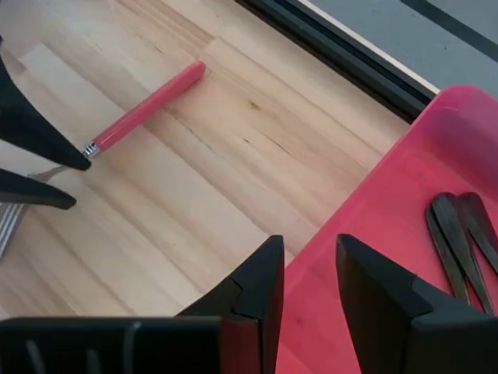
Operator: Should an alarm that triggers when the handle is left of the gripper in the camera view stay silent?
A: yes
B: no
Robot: B
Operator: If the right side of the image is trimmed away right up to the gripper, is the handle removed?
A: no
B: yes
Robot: A
